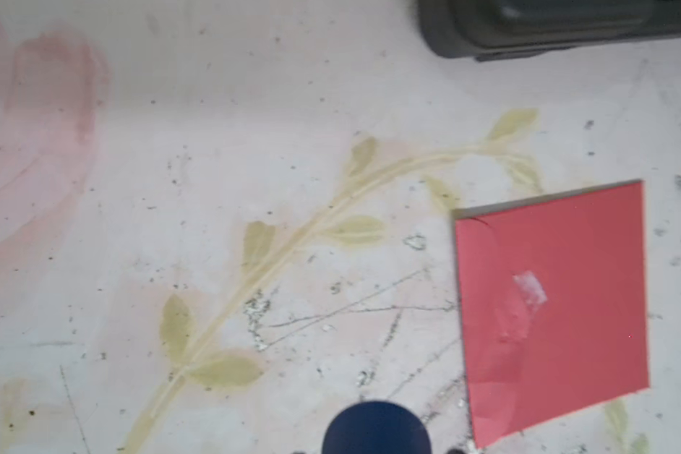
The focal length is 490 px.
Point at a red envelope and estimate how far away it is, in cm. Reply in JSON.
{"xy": [551, 261], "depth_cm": 24.4}
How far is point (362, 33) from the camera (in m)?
0.206
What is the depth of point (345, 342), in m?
0.220
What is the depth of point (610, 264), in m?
0.255
